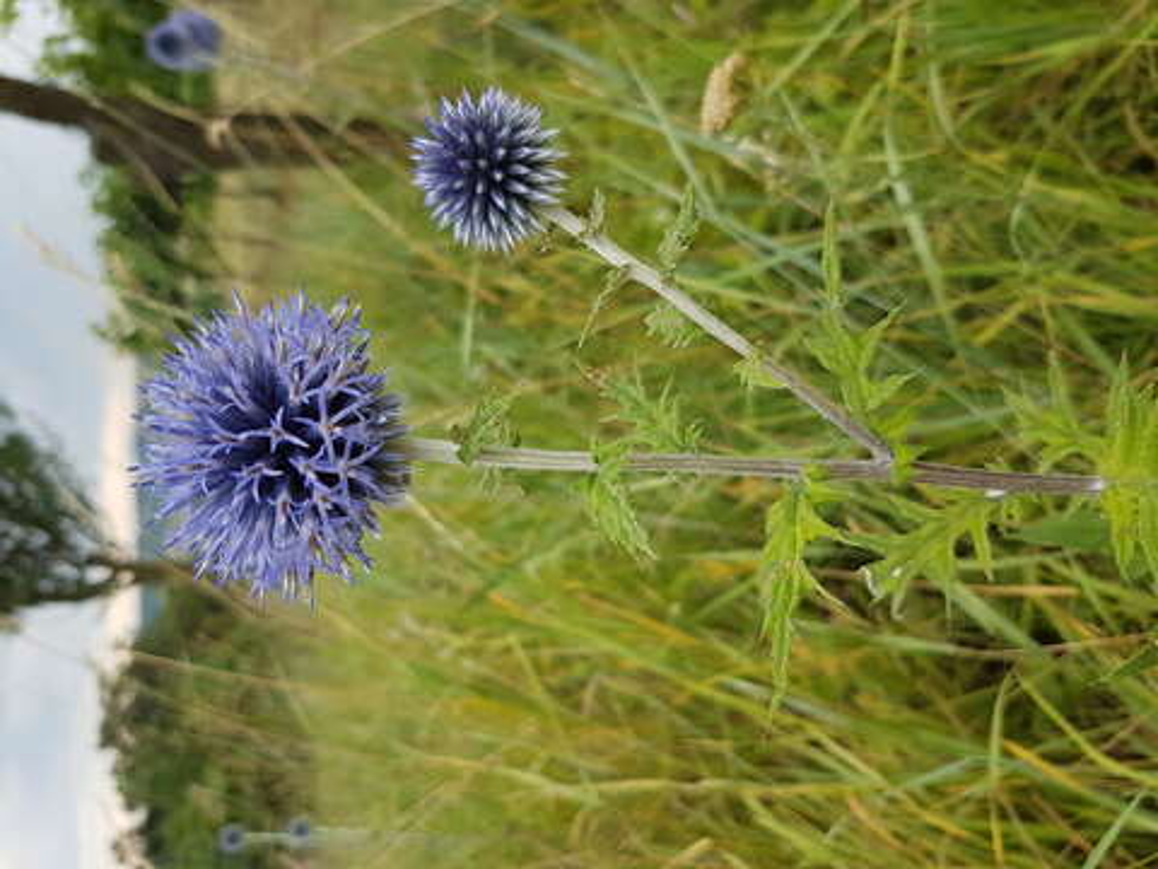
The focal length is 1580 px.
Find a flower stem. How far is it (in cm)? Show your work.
Location: (761, 467)
Endpoints: (404, 447), (1103, 486)
Apparent size = sqrt((1103 - 404)**2 + (486 - 447)**2) = 700 px
Real size ~ 10.6 cm
Distance = focal length * real size / apparent size = 1580 * 10.6 / 700 = 23.9 cm
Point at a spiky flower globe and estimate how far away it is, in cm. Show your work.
Location: (273, 445)
Endpoints: (266, 592), (281, 305)
Apparent size = sqrt((281 - 266)**2 + (592 - 305)**2) = 287 px
Real size ~ 4.7 cm
Distance = focal length * real size / apparent size = 1580 * 4.7 / 287 = 25.9 cm
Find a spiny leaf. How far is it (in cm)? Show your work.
Location: (787, 573)
Endpoints: (773, 706), (799, 486)
Apparent size = sqrt((799 - 773)**2 + (706 - 486)**2) = 222 px
Real size ~ 3.2 cm
Distance = focal length * real size / apparent size = 1580 * 3.2 / 222 = 22.8 cm
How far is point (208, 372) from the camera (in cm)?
26.3
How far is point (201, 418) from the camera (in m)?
0.260
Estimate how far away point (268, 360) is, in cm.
25.9
